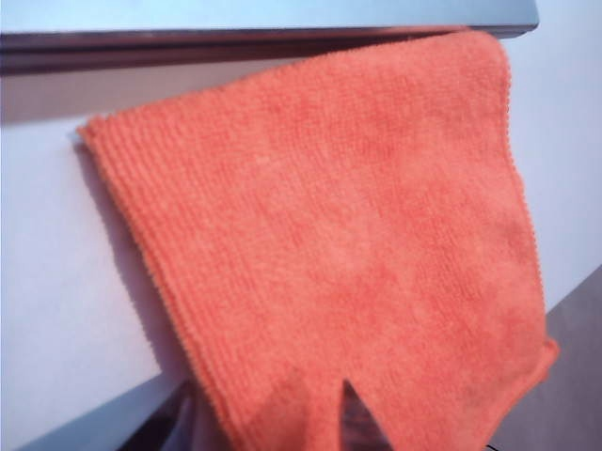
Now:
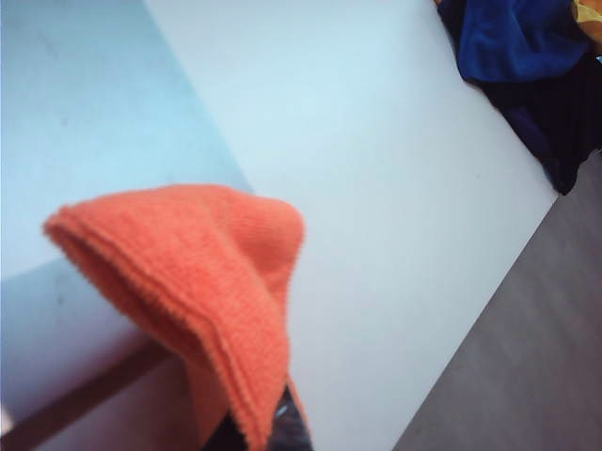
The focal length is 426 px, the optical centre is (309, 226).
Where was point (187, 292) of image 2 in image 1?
moved
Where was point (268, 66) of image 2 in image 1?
out of view
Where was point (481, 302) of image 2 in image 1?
out of view
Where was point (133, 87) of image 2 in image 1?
out of view
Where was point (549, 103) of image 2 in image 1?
out of view
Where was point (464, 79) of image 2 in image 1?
out of view
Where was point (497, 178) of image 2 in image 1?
out of view
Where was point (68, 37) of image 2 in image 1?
out of view
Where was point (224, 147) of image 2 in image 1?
out of view
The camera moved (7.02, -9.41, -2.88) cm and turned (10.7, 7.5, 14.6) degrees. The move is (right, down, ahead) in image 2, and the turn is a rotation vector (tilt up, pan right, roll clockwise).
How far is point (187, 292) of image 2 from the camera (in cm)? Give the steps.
In image 1: it moved, so can't triangulate
Estimated depth: about 8.7 cm
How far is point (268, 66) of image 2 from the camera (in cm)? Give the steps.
In image 1: out of view, so can't triangulate
Estimated depth: about 36.1 cm
